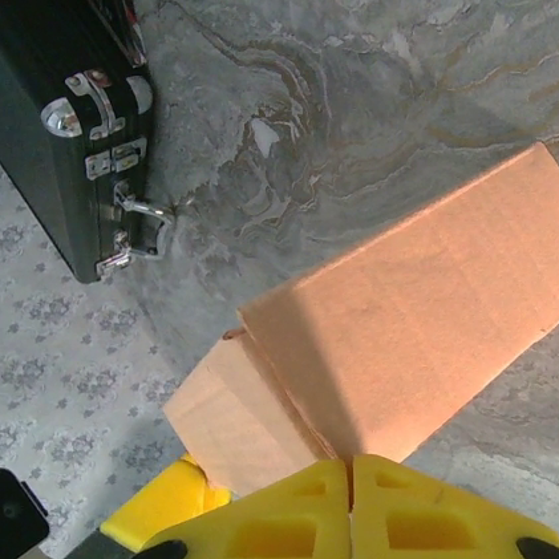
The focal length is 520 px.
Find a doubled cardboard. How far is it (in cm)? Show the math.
Position in the image: (359, 356)
Opposite edges: (346, 253), (441, 425)
Span in pixels = sqrt((441 - 346)**2 + (425 - 253)**2) = 196 px
True span ~ 3.9 cm
Distance = focal length * true span / span in pixels = 520 * 3.9 / 196 = 10.3 cm
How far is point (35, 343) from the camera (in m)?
0.671
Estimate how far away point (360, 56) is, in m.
0.177
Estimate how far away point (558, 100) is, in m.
0.133
